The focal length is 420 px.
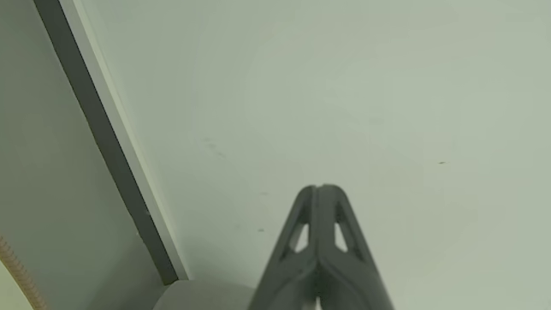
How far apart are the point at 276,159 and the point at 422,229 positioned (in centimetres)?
29.7

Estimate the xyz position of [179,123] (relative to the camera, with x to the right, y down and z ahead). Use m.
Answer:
(-0.156, -0.050, 0.690)

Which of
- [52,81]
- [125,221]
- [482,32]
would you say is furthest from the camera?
[125,221]

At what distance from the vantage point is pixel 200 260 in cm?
84.5

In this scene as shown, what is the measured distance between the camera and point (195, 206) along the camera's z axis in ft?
2.537

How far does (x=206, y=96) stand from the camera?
2.159 feet

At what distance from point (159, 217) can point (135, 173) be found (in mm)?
100

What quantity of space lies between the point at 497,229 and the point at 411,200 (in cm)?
15.7

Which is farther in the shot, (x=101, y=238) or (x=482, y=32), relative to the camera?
(x=101, y=238)

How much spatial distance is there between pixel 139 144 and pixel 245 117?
0.195 meters

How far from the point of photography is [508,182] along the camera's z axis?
0.653 meters

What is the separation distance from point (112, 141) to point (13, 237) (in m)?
0.214

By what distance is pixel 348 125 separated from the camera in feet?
2.131

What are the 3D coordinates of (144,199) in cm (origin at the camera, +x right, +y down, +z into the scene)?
(-24.0, 8.2, 77.1)

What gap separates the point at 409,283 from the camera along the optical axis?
788 mm

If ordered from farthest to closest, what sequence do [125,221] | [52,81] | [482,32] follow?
[125,221], [52,81], [482,32]

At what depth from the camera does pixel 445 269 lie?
731 mm

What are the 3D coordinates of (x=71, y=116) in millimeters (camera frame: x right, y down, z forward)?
(-331, -62, 697)

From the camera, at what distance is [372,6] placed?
1.826 feet

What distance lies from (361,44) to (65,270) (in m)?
0.570

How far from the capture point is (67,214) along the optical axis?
2.203ft

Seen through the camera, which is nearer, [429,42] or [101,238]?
[429,42]

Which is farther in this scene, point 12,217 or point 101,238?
point 101,238
